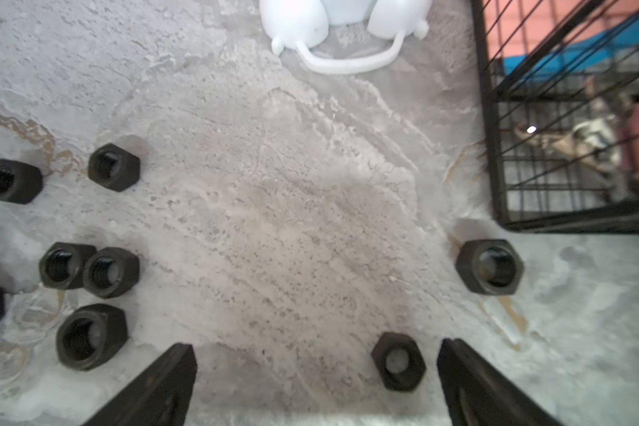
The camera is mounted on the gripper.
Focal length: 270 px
right of the claw: the small black hexagonal nut at x=92, y=334?
No

So how far away from us is the small black hexagonal nut at x=92, y=334 in this picture, in meters? Round it.
0.11

